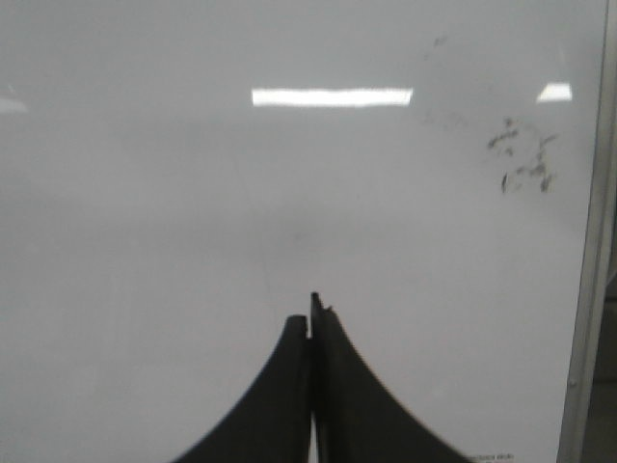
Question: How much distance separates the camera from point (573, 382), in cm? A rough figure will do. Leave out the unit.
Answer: 37

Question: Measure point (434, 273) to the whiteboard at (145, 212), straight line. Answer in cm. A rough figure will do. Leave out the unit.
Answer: 22

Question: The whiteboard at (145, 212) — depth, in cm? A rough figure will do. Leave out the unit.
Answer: 35

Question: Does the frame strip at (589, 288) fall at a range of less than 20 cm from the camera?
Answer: no

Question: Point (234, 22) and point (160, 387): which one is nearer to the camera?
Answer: point (234, 22)

